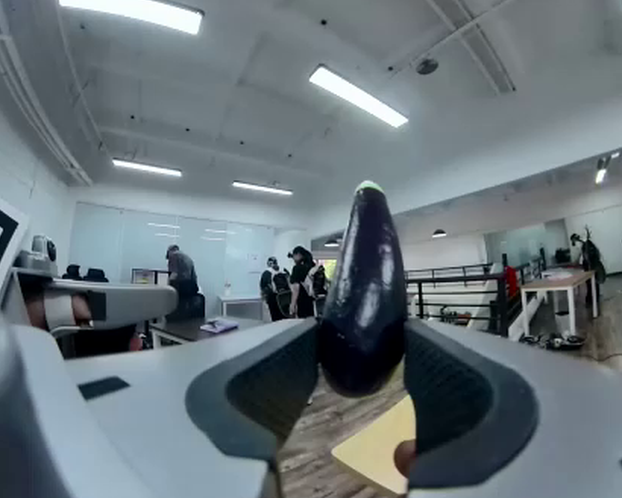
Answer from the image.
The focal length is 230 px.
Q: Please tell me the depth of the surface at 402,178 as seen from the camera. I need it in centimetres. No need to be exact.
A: roughly 385 cm
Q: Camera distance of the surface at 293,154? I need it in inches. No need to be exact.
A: roughly 197 in
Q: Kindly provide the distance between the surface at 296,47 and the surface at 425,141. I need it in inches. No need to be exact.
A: roughly 103 in
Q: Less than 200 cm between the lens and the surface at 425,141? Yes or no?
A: no
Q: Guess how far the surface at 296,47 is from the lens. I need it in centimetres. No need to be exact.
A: roughly 220 cm
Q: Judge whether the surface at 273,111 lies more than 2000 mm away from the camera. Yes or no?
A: yes
